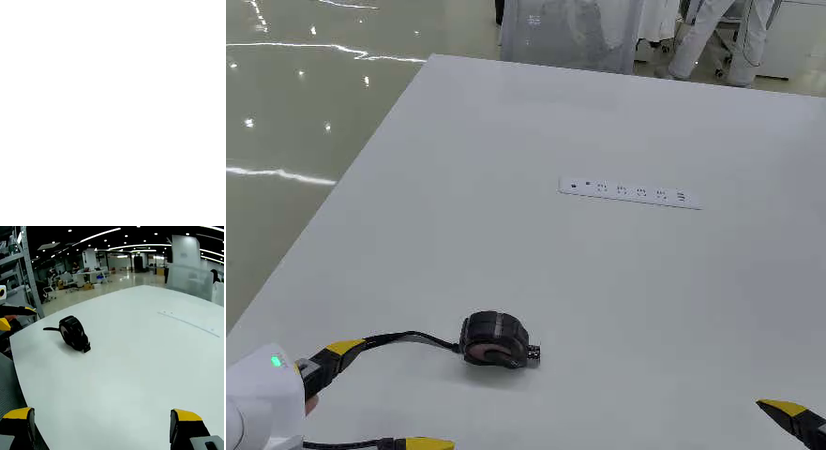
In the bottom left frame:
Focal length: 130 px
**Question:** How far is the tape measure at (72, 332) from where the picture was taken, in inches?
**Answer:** About 13.3 inches.

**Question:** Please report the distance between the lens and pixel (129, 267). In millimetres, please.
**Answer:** About 5561 millimetres.

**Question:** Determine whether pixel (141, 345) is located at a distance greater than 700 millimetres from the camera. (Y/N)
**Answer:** N.

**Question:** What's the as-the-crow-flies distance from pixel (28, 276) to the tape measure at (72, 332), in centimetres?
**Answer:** About 98.2 centimetres.

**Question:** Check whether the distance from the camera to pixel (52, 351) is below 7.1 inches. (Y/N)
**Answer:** N.

